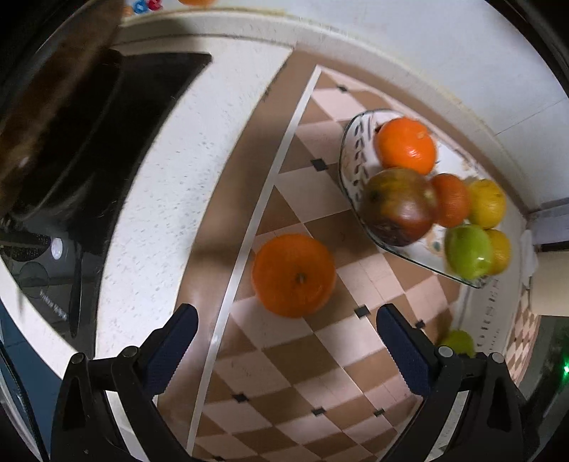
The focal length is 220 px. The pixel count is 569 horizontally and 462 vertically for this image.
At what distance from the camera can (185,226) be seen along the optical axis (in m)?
0.179

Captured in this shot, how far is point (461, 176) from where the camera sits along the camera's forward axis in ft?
0.697

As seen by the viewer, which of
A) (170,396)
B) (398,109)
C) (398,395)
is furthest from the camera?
(398,109)

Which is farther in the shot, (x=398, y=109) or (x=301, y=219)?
(x=398, y=109)

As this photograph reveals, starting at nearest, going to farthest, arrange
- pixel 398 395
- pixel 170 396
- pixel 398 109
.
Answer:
pixel 170 396
pixel 398 395
pixel 398 109

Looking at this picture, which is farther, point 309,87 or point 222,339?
point 309,87

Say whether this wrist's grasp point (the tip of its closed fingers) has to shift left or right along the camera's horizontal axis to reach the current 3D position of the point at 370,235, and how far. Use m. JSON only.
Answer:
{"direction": "right", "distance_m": 0.069}

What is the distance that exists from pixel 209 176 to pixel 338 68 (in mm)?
221

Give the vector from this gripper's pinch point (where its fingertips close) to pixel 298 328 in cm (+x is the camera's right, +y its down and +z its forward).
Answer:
(1.1, 4.3, 5.4)

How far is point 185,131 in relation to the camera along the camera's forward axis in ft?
0.608

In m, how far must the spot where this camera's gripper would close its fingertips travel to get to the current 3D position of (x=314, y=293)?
0.023

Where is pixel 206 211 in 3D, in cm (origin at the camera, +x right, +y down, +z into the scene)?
(-7.0, -2.6, 18.2)

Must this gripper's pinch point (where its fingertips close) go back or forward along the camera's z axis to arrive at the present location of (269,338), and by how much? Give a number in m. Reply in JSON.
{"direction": "forward", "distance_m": 0.049}

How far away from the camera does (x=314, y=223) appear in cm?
19.4

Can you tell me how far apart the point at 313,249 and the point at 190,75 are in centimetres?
24.9

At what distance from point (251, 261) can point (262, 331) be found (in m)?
0.063

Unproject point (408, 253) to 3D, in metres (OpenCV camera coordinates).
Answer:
(0.111, 0.012, 0.178)

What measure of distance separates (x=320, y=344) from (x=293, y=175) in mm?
159

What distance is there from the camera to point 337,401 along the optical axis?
0.182 meters

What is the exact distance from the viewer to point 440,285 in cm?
20.8

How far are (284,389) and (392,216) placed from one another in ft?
0.599

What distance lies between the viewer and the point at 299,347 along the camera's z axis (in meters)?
0.183

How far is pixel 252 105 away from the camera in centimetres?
19.6

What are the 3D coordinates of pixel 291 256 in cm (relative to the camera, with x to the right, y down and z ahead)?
(0.3, 1.0, 14.2)

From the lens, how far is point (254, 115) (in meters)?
0.195

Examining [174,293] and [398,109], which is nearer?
[174,293]

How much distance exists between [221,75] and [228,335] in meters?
0.281
